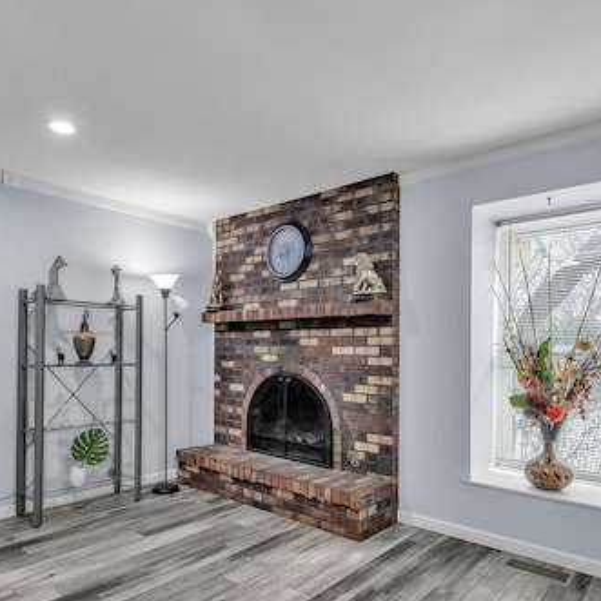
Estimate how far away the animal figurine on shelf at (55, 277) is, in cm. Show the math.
Edges: (58, 255), (55, 300)
True size ≈ 31.9 cm
Size in pixels = sqrt((58 - 55)^2 + (300 - 255)^2) = 45 px
Focal length ≈ 520 px
Distance = focal length * true size / size in pixels = 520 * 31.9 / 45 = 368.6 cm
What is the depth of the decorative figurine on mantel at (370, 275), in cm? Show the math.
Edges: (364, 252), (364, 298)
True size ≈ 31.7 cm
Size in pixels = 298 - 252 = 46 px
Distance = focal length * true size / size in pixels = 520 * 31.7 / 46 = 358.3 cm
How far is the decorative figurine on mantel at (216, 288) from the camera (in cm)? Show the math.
Edges: (219, 271), (211, 310)
True size ≈ 35.5 cm
Size in pixels = sqrt((219 - 211)^2 + (310 - 271)^2) = 40 px
Distance = focal length * true size / size in pixels = 520 * 35.5 / 40 = 461.5 cm
